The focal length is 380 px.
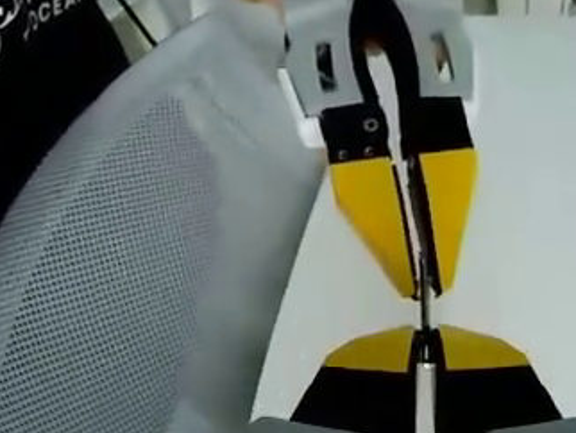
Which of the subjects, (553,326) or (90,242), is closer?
(553,326)

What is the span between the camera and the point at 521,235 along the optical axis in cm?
22.0

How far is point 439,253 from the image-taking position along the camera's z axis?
0.369 ft

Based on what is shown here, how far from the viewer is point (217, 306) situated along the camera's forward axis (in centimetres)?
28.8

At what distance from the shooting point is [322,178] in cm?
33.9

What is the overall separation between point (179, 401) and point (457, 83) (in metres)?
0.27

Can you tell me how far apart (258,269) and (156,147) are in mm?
125

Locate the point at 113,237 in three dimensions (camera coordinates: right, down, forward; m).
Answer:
(-0.119, 0.017, 0.237)

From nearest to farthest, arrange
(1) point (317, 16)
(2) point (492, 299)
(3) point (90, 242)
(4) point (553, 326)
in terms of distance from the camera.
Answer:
1. (1) point (317, 16)
2. (4) point (553, 326)
3. (2) point (492, 299)
4. (3) point (90, 242)

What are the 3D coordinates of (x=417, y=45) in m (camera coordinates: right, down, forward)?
(0.046, -0.064, 0.126)

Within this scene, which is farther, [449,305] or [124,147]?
[124,147]

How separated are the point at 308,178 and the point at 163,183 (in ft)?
0.43

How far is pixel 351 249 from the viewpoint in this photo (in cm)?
26.7

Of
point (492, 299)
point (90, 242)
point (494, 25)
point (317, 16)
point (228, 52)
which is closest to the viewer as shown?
point (317, 16)

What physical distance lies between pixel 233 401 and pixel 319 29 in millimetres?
265

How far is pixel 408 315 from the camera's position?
0.725 ft

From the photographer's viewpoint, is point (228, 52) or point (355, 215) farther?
point (228, 52)

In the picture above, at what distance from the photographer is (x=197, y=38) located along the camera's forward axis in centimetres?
26.3

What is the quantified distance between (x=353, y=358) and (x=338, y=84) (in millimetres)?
90

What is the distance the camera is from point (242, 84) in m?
0.30

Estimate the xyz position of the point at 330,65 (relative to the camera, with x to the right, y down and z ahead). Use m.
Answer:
(0.014, -0.056, 0.133)

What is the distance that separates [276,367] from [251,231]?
117mm

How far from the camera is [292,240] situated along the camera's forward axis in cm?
32.3
